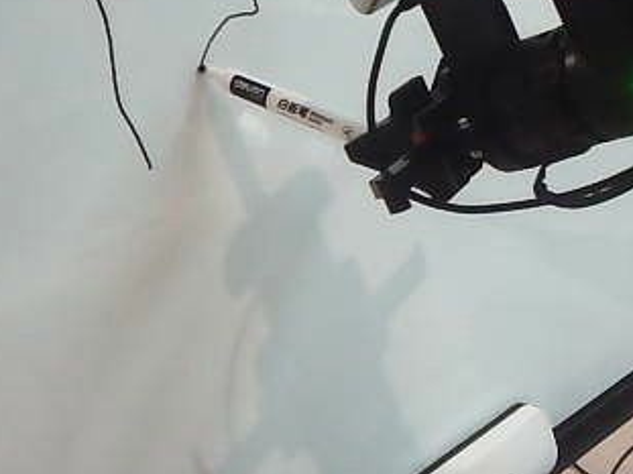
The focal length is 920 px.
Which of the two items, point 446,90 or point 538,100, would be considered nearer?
point 538,100

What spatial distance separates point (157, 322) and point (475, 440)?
29.3 centimetres

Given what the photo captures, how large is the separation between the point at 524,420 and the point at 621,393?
0.12m

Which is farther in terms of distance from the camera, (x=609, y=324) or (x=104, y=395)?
(x=609, y=324)

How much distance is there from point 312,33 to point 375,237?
15.6 cm

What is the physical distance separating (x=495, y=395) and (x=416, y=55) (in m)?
0.29

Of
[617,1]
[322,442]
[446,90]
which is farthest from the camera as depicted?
[322,442]

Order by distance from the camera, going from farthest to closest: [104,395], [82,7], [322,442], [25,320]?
1. [322,442]
2. [104,395]
3. [25,320]
4. [82,7]

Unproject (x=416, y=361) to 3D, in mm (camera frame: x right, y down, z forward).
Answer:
(76, 95, 711)

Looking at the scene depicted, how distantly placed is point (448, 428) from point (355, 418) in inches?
3.57

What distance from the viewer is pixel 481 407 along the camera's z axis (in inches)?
29.77

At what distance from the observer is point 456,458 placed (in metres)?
0.74

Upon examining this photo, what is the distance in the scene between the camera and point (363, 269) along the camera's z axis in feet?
2.19

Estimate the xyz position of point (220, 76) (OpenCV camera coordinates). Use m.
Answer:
(-0.060, -0.101, 0.578)

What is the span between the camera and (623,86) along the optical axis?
366mm

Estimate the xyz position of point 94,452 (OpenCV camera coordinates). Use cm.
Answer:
(-14.0, 13.6, 60.9)

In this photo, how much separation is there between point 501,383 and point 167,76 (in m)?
0.38

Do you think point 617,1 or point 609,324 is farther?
point 609,324

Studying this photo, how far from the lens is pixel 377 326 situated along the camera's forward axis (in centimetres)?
68.6

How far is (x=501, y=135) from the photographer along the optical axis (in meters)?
0.42

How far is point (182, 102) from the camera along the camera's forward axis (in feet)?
1.88

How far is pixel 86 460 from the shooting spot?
0.61 meters

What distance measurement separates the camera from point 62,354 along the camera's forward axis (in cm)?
58.1
